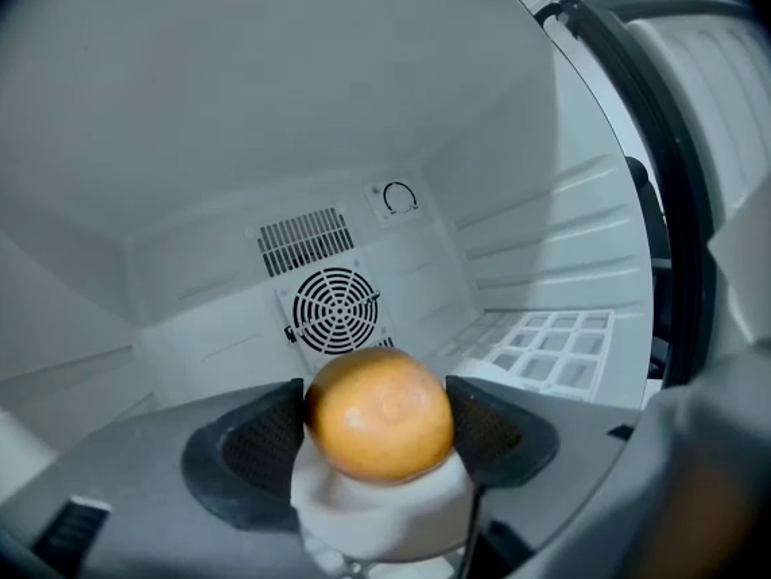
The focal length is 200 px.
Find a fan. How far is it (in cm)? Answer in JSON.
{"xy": [334, 309], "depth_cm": 18.3}
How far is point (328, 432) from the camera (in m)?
0.069
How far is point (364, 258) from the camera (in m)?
0.211
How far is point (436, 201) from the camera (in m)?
0.254
